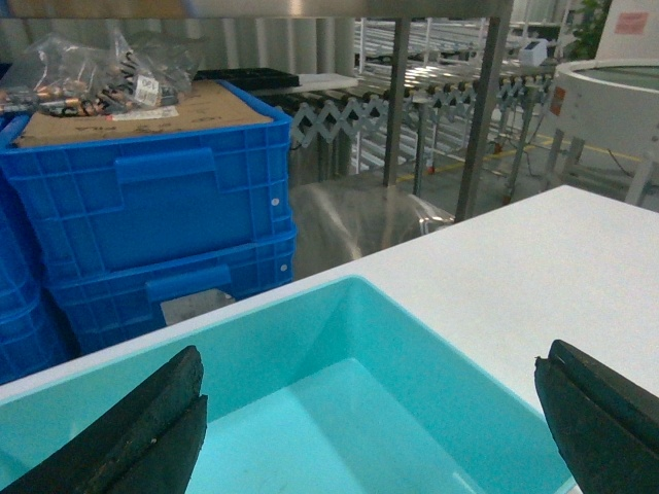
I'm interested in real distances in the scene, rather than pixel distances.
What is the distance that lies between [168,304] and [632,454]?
55.8 cm

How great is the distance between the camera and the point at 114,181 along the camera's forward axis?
0.459 m

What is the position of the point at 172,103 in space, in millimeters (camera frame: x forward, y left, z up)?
(665, 267, 249)

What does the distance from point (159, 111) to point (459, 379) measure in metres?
0.582

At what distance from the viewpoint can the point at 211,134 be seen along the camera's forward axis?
0.482 meters

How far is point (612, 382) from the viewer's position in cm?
8.4

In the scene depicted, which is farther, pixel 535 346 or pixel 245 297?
pixel 245 297

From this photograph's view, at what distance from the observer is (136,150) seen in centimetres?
45.4

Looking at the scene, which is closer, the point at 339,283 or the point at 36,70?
the point at 339,283

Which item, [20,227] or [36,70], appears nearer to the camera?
[20,227]

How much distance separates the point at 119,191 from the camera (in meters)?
0.464

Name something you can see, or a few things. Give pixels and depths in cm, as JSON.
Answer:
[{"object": "blue box", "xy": [453, 355], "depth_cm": 31.3}]

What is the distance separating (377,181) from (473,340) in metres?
1.292

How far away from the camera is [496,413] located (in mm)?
288

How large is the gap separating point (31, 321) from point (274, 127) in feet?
1.149

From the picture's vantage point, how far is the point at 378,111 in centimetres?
173.9

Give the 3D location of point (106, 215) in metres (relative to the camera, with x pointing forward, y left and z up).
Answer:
(0.473, 0.265, 0.049)

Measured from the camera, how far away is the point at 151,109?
63.7 cm
